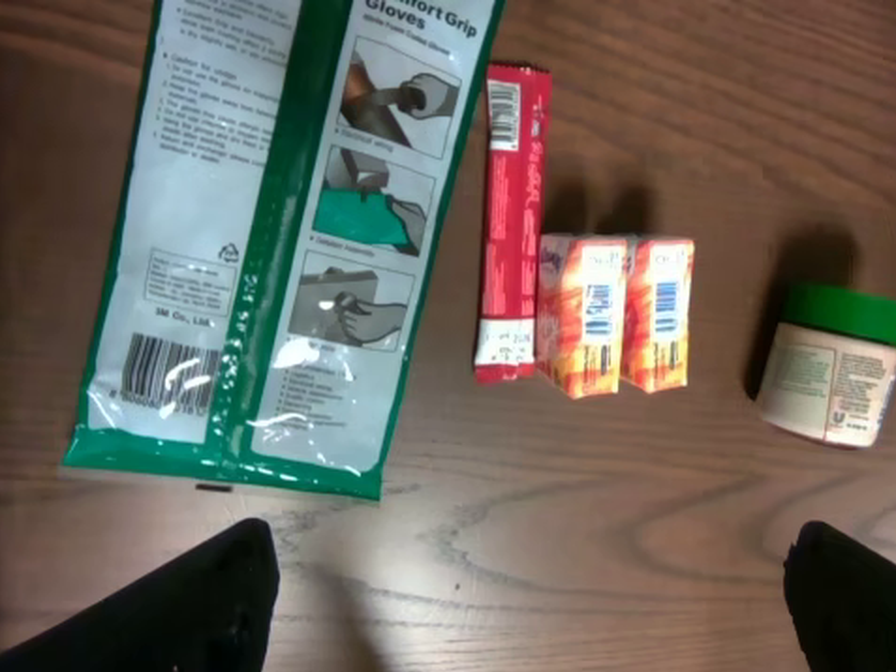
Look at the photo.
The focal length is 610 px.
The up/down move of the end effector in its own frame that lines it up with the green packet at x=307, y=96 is five centimetres up.
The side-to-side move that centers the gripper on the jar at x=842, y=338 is seventeen centimetres right.
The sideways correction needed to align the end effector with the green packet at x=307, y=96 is nine centimetres left.
